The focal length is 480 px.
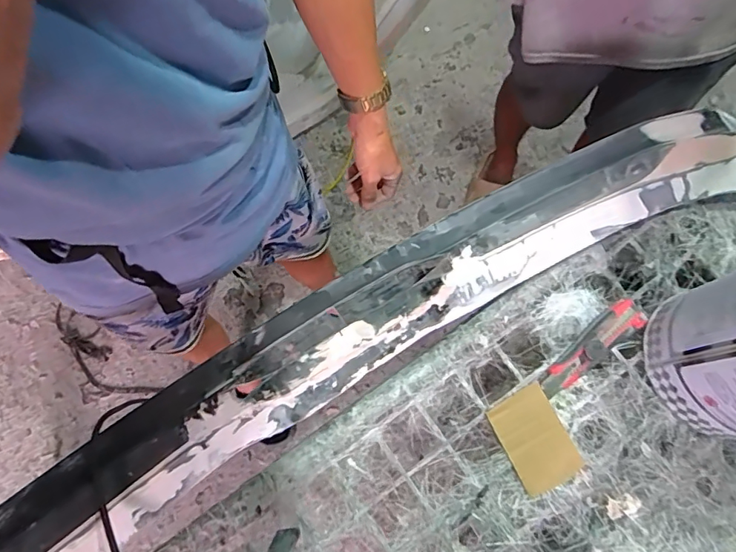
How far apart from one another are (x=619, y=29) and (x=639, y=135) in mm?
245

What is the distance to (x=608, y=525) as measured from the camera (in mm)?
500

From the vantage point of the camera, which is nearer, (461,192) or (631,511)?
(631,511)

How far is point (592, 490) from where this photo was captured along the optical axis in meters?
0.510

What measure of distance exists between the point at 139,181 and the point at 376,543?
0.399m

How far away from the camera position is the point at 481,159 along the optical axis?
1.508m

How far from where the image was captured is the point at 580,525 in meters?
0.500

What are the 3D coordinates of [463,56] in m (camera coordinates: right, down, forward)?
(0.316, -0.741, 1.647)

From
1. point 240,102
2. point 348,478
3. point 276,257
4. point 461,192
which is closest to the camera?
point 240,102

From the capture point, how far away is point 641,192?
22.29 inches

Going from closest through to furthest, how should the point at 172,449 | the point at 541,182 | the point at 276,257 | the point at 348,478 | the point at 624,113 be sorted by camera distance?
the point at 172,449
the point at 348,478
the point at 541,182
the point at 276,257
the point at 624,113

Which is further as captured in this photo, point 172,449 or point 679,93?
point 679,93

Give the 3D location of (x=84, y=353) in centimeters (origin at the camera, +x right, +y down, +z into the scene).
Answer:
(-78.0, 21.3, 126.8)

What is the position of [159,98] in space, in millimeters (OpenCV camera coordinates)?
(-127, -108, 285)

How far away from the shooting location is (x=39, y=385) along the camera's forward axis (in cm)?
124.4

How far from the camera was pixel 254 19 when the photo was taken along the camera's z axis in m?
0.315

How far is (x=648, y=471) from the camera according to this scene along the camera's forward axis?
0.522 metres

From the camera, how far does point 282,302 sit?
1.340 metres

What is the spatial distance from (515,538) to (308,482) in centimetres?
21.3

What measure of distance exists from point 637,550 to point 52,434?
1305 millimetres

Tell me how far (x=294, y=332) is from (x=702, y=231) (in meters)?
0.510

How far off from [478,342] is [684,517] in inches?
10.26

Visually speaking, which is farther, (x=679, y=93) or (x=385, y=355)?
(x=679, y=93)
